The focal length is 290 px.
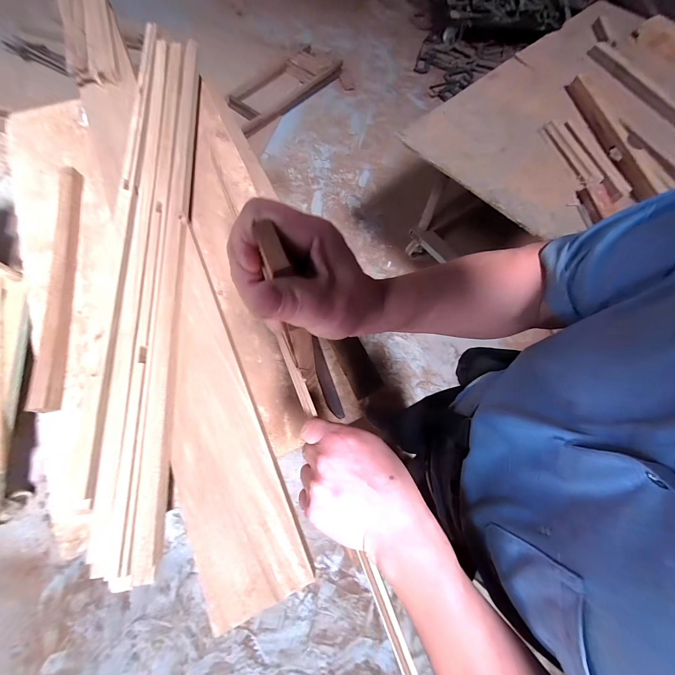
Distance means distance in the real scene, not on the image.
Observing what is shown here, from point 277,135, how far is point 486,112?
1.35 meters

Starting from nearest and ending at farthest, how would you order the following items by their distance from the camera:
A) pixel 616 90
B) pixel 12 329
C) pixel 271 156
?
pixel 616 90 < pixel 12 329 < pixel 271 156

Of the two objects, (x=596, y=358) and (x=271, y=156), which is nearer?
(x=596, y=358)

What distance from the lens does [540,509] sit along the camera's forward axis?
0.692 feet

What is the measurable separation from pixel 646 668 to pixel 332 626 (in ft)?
4.11

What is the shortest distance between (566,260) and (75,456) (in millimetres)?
718

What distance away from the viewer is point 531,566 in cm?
20.1

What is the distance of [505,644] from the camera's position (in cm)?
21.0

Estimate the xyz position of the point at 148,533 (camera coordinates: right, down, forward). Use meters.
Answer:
(-0.281, 0.291, 0.426)

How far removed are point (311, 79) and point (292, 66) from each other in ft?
0.46

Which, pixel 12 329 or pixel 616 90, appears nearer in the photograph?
pixel 616 90

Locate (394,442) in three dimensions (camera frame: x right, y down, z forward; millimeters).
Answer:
(228, 420, 1143)

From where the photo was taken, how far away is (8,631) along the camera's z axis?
975 millimetres

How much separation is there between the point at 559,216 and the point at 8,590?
2173 millimetres

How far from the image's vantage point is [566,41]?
3.661 feet

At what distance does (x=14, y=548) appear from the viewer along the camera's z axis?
105.0 cm

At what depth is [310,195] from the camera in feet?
5.48

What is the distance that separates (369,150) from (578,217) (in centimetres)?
136.6

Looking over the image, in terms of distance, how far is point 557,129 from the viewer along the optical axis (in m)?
0.89

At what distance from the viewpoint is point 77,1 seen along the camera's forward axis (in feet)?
2.81

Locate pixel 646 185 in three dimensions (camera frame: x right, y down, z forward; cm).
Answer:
(87.2, -42.9, 81.0)

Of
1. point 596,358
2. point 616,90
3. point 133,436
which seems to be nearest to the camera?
point 596,358

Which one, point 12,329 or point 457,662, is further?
point 12,329
